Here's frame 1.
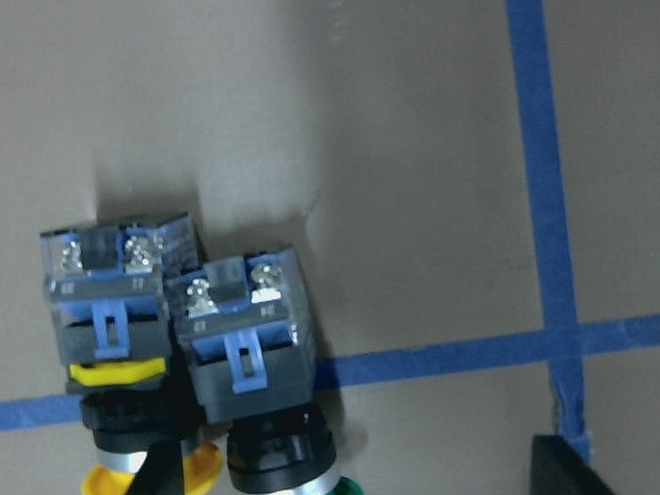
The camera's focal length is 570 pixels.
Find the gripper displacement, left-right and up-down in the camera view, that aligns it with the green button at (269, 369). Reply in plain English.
That's 2.2 centimeters to the left and 2.8 centimeters up.

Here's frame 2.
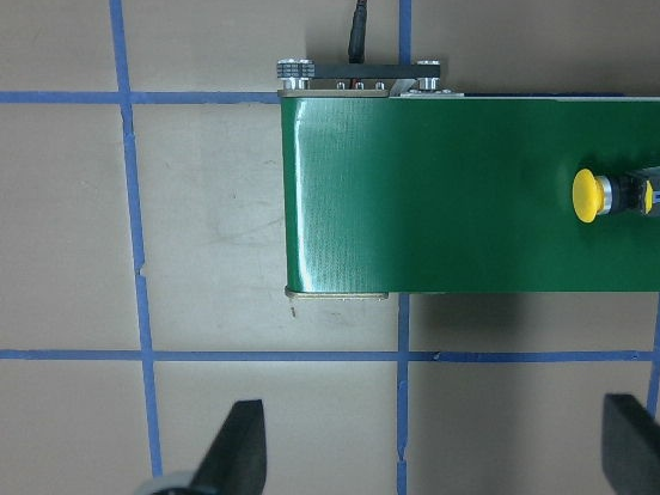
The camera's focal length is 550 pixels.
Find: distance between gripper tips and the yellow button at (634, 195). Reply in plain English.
Estimated at 29.1 centimeters.

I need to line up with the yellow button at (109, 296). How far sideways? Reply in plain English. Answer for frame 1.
That's 6.1 centimeters to the left.

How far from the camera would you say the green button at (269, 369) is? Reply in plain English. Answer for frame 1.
Close to 14.4 centimeters.

